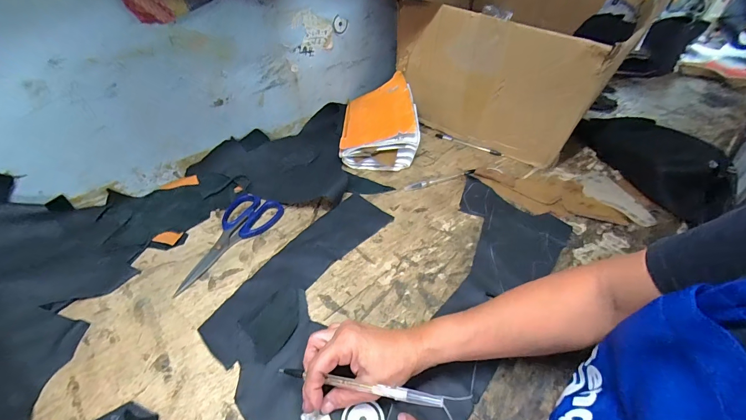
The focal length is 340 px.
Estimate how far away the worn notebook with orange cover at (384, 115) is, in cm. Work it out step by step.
Edge pixels: (397, 71), (397, 171)
Real size parallel to the image plane: about 19.5 cm
Size in pixels = 171 - 71 = 100 px
Distance = focal length * real size / size in pixels = 340 * 19.5 / 100 = 66.3 cm
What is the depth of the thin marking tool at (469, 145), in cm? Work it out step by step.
Edge pixels: (435, 134), (502, 154)
Real size parallel to the image plane: about 14.3 cm
Size in pixels = sqrt((502 - 435)^2 + (154 - 134)^2) = 70 px
Distance = focal length * real size / size in pixels = 340 * 14.3 / 70 = 69.5 cm
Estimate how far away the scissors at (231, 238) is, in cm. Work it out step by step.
Edge pixels: (175, 292), (284, 211)
Real size parallel to the image plane: about 19.3 cm
Size in pixels = sqrt((284 - 175)^2 + (292 - 211)^2) = 136 px
Distance = focal length * real size / size in pixels = 340 * 19.3 / 136 = 48.2 cm
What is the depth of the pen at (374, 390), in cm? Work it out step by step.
Edge pixels: (279, 370), (443, 402)
Real size parallel to the image plane: about 15.1 cm
Size in pixels = sqrt((443 - 279)^2 + (402 - 370)^2) = 167 px
Distance = focal length * real size / size in pixels = 340 * 15.1 / 167 = 30.7 cm
